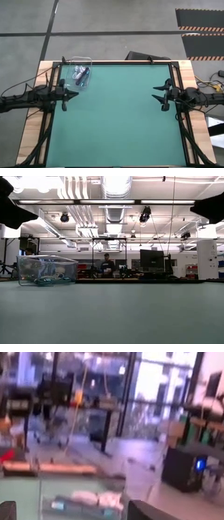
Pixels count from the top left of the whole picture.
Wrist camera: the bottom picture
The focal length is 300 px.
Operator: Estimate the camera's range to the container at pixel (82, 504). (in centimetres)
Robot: 60.0 cm from the camera.
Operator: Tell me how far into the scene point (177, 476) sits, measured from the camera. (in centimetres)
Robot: 353.8 cm.
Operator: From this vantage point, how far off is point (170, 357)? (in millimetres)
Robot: The depth is 5056 mm.
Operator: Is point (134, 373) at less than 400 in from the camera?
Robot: Yes
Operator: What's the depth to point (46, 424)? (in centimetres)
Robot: Around 409.6 cm.
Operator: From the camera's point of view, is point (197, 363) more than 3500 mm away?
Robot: Yes
